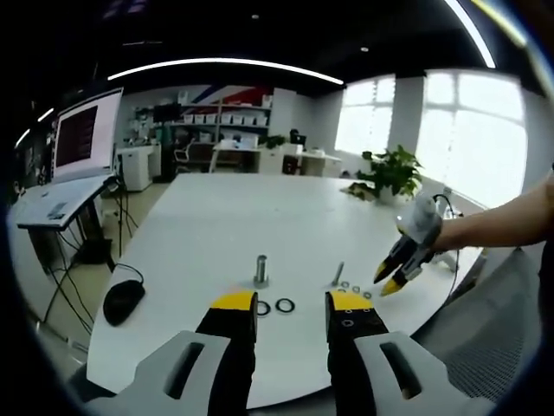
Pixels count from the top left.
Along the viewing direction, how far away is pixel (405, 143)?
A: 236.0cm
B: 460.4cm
A
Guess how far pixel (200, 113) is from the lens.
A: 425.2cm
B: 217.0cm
A
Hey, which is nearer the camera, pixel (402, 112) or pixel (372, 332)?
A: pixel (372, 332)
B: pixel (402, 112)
A
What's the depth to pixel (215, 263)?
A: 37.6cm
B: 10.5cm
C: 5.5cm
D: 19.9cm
A
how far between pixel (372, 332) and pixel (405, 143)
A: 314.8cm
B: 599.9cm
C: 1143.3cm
A
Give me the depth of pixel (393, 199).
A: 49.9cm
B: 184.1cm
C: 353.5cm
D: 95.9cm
D
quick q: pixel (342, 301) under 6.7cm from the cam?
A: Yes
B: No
B
